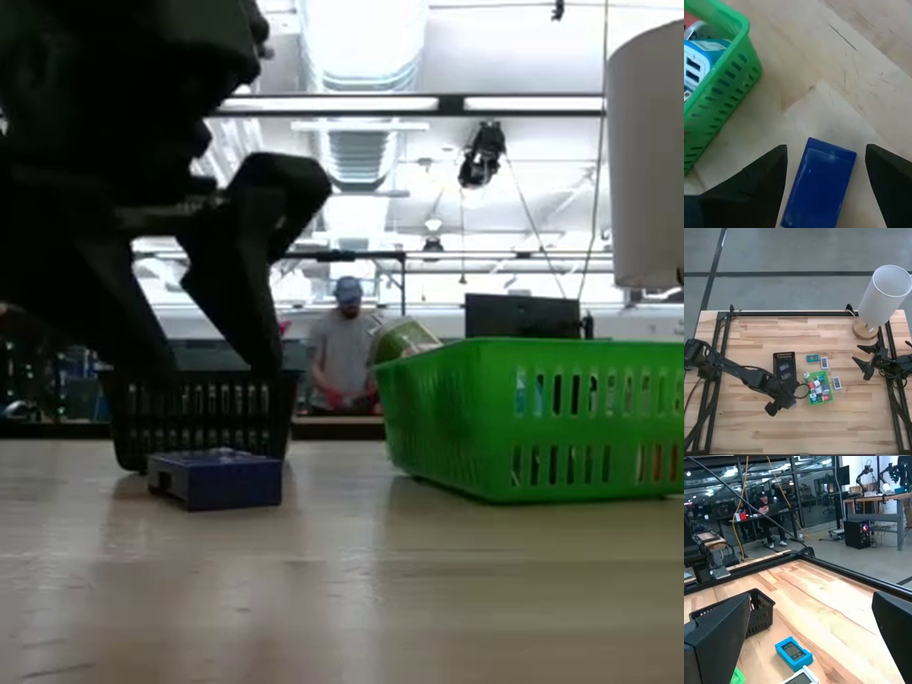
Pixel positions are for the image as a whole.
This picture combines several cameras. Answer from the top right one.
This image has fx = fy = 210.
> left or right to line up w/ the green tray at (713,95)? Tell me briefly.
From what I can see, left.
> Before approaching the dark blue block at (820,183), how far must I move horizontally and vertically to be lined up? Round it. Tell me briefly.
Approximately 0cm to the left and 3cm down.
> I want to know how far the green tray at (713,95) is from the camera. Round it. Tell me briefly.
Close to 14cm.
